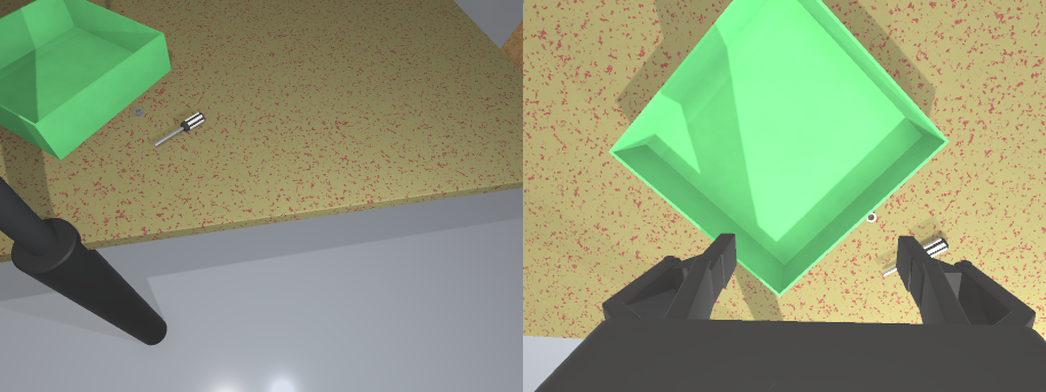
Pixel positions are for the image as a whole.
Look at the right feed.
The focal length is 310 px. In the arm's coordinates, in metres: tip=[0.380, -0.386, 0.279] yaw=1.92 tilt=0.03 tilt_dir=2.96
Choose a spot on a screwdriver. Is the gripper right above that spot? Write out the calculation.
Screwdriver: pixel (931, 249)
Spot straight below the gripper: (813, 158)
Error right in the picture ~ 0.194 m
Error up in the picture ~ -0.144 m
Picture right, in the arm's axes = (cos(yaw), sin(yaw)) = (cos(1.92), sin(1.92)) = (-0.342, 0.940)
Picture up, in the arm's axes = (-sin(yaw), cos(yaw)) = (-0.940, -0.342)
Move = error right * picture right + error up * picture up = 0.194 * (-0.342, 0.940) + (-0.144) * (-0.940, -0.342) = (0.069, 0.232) m
Target = tip + move = (0.380, -0.386) + (0.069, 0.232) = (0.449, -0.154) m
Length of the move = sqrt(0.069**2 + 0.232**2) = 0.242 m
Lined up (within 0.02 m)? 0.242 >= 0.02, so no
